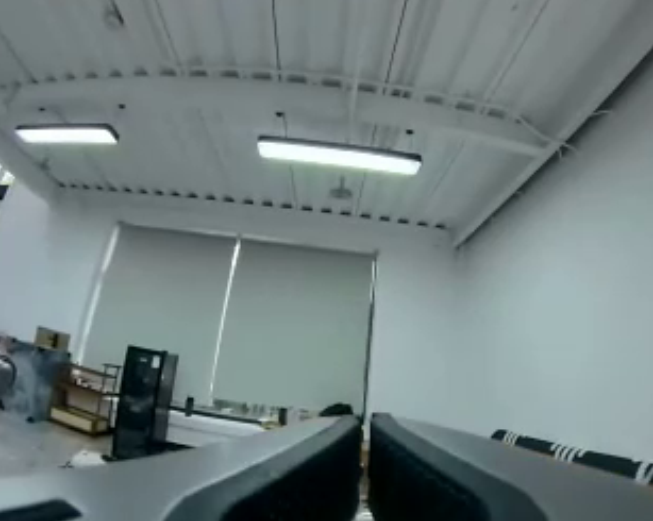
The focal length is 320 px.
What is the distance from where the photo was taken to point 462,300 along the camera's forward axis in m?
3.401

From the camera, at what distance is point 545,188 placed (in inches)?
82.38

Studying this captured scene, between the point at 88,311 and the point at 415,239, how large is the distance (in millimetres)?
3942

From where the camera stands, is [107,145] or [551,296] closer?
[551,296]

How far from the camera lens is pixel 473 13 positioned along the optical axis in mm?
1330

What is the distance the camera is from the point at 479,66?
1.627 m

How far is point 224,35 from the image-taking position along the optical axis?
1.700 metres

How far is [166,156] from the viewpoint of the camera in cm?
295.4

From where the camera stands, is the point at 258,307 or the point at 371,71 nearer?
the point at 371,71

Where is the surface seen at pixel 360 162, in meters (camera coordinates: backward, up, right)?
(-2.135, 0.669, 0.223)

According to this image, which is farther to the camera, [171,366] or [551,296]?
[171,366]

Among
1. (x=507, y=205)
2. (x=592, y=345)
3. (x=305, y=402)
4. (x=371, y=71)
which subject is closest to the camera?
(x=592, y=345)

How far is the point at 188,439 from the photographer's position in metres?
2.944

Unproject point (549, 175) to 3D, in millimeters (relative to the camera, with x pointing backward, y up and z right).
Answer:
(-2042, 658, 1671)

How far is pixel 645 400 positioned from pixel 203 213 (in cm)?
418.8

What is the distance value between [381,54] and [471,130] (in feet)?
2.473

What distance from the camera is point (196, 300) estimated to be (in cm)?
356.4

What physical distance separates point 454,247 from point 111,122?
3.715 metres

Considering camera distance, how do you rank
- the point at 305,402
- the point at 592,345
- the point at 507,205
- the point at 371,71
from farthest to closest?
the point at 305,402
the point at 507,205
the point at 371,71
the point at 592,345

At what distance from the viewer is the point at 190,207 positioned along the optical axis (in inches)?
147.52

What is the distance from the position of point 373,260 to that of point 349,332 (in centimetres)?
86.7

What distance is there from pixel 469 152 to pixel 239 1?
1.915 m

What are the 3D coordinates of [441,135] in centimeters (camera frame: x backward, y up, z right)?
(-195.4, 83.7, 74.2)
